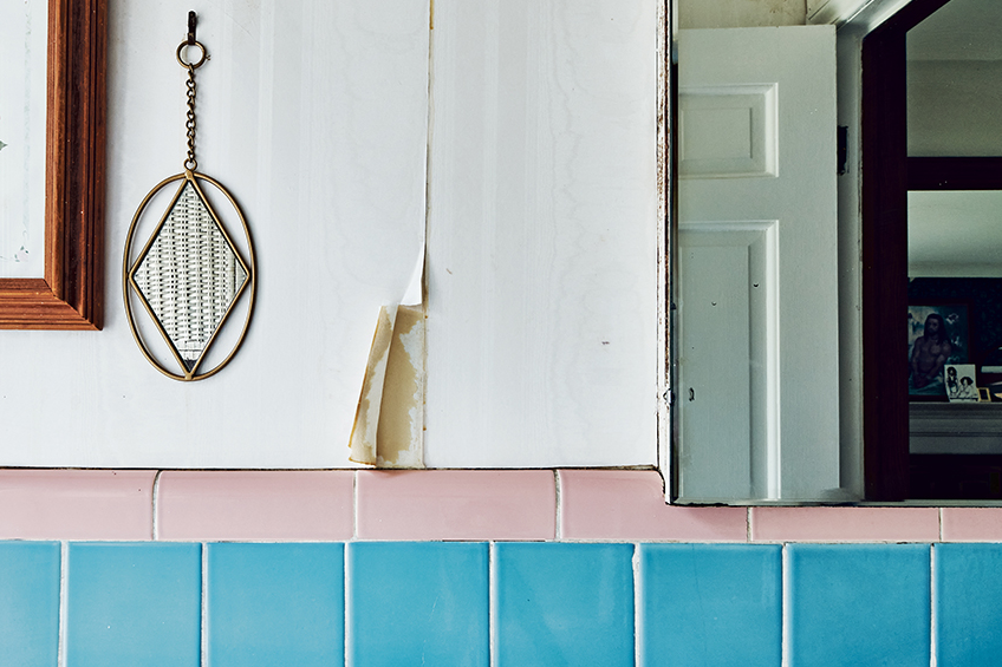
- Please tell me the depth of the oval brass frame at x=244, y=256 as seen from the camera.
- 968 millimeters
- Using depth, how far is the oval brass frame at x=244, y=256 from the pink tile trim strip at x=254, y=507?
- 194 millimeters
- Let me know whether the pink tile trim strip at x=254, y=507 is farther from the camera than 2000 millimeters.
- no
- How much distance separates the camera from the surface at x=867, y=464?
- 907 millimeters
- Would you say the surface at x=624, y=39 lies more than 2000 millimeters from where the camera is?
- no
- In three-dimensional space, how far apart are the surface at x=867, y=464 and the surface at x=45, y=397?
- 626 millimeters
